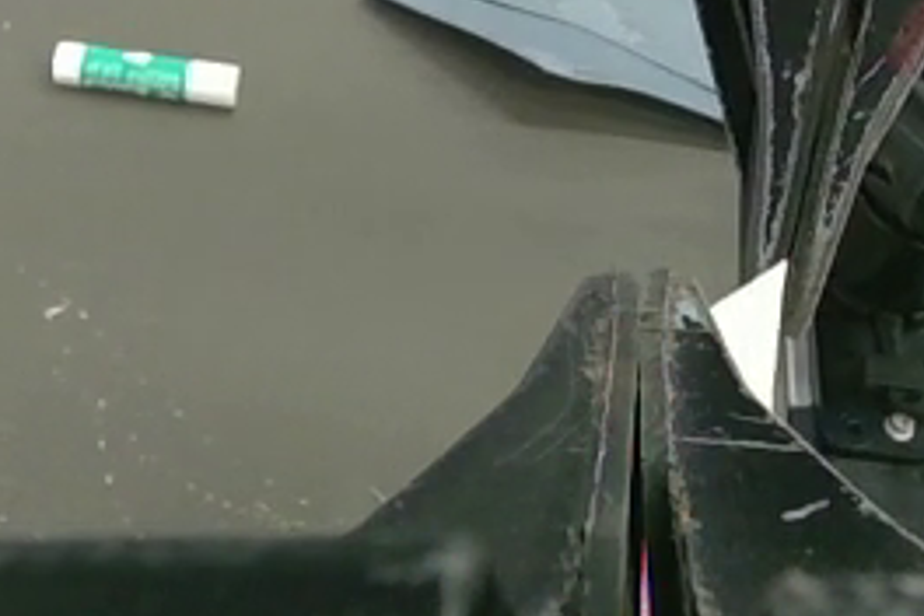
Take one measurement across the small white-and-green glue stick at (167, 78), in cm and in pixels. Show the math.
True size ≈ 8.5 cm
Opposite edges: (50, 61), (237, 88)
Size in pixels = √((237 − 50)² + (88 − 61)²) = 189 px
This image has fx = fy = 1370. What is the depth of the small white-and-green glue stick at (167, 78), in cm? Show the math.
Distance from the camera = focal length × true size / size in pixels = 1370 × 8.5 / 189 = 61.6 cm
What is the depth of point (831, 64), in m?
0.225
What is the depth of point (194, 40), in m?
0.675
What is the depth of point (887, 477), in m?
0.583
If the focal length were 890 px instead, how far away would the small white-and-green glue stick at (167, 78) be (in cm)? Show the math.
Distance from the camera = focal length × true size / size in pixels = 890 × 8.5 / 189 = 40.0 cm
